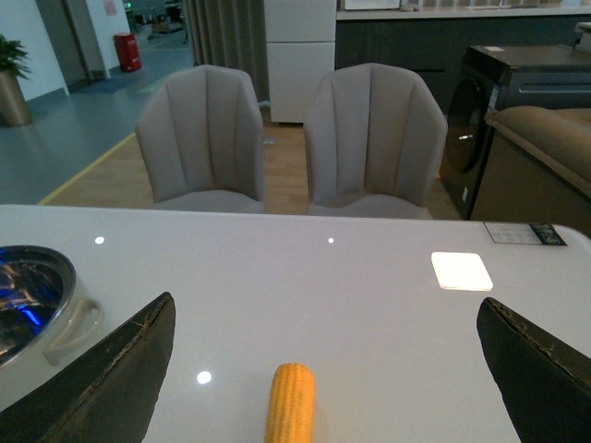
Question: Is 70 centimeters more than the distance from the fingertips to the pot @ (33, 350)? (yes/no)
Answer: yes

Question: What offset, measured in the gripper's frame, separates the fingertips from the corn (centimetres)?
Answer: 1.4 to the left, 27.9 down, 14.4 forward

